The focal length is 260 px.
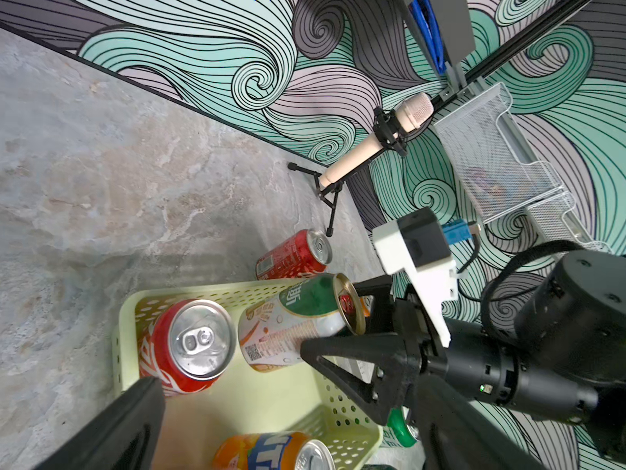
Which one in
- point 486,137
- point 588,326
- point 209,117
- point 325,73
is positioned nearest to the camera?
point 588,326

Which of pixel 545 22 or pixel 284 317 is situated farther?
pixel 545 22

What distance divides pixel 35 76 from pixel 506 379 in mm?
553

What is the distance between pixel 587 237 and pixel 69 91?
919 millimetres

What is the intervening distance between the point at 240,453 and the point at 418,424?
20.9 centimetres

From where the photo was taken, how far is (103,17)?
335 millimetres

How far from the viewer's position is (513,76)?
717 mm

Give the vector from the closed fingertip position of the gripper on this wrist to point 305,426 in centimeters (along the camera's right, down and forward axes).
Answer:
(-0.3, 19.4, 26.4)

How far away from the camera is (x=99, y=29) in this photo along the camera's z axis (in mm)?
341

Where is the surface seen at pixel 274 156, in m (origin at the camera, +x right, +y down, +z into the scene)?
(-0.093, -0.171, 0.613)

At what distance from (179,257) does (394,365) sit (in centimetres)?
27.4

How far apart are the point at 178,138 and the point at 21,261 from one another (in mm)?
267

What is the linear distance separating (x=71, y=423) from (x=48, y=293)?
105 millimetres

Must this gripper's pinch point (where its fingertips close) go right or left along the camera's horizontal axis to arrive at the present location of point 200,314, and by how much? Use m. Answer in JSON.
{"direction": "left", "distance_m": 0.078}

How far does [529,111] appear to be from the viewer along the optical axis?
2.290 ft

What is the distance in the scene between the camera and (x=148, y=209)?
0.319 meters

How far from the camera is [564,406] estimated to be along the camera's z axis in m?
0.209

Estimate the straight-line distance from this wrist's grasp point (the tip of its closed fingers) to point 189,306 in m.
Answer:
0.129

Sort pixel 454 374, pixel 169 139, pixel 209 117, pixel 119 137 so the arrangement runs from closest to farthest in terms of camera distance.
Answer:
pixel 454 374 < pixel 119 137 < pixel 169 139 < pixel 209 117

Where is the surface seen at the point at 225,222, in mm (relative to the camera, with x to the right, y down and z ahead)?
(-142, -18, 412)

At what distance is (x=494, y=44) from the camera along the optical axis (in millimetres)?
699

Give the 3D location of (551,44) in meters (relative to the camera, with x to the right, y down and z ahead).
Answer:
(0.554, -0.417, 0.681)

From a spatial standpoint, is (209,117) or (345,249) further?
(345,249)

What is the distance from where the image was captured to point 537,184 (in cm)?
61.3

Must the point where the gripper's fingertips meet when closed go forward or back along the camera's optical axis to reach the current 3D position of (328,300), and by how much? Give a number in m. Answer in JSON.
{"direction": "forward", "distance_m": 0.125}

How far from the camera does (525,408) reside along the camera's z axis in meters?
0.215
